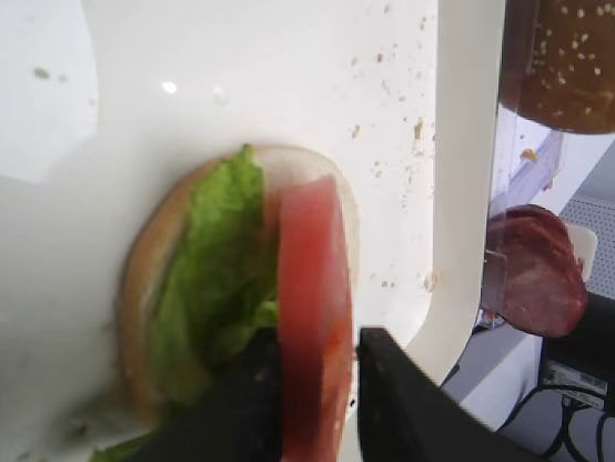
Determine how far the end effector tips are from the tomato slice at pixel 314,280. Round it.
1 inch
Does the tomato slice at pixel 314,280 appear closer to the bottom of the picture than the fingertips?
no
